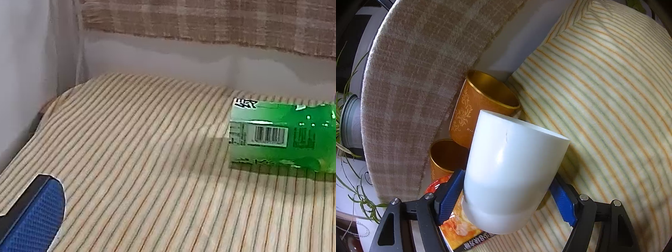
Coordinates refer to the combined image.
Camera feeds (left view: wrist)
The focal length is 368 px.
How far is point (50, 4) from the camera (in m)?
0.450
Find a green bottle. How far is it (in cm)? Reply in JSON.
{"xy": [290, 138], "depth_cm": 31.9}
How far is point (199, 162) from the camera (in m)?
0.353
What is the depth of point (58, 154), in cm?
35.0
